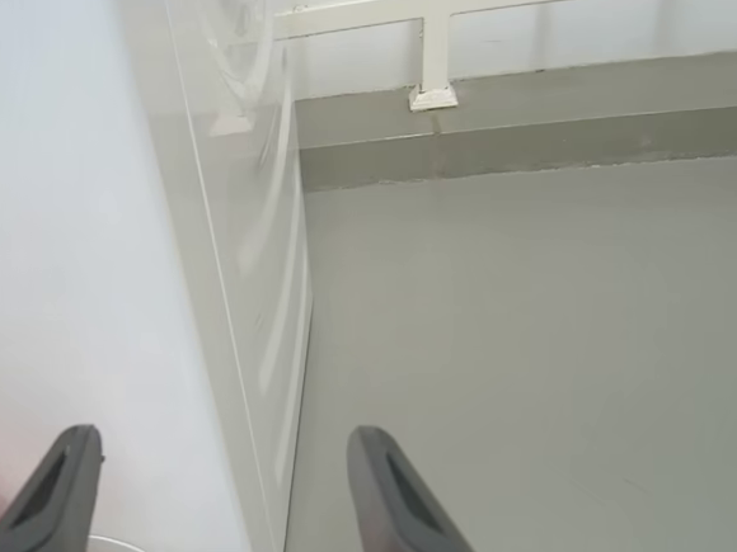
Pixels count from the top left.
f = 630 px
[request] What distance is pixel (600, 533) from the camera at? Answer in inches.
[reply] 19.4
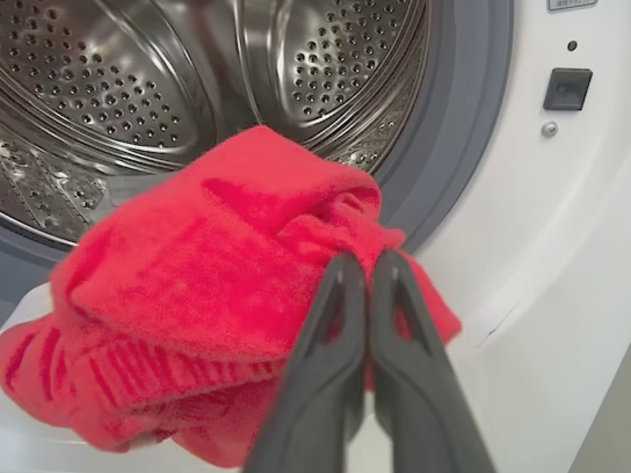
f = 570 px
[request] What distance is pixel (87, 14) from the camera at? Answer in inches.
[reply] 21.6
